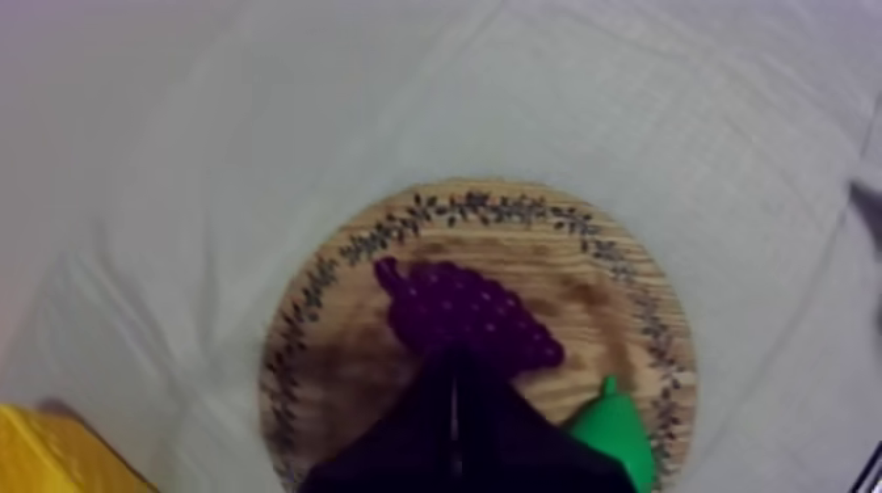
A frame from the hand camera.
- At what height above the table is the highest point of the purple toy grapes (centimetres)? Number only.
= 5.4
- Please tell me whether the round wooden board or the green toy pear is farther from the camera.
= round wooden board
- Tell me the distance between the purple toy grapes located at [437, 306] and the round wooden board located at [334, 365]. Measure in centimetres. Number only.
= 10.6
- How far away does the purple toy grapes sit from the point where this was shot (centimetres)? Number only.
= 31.4
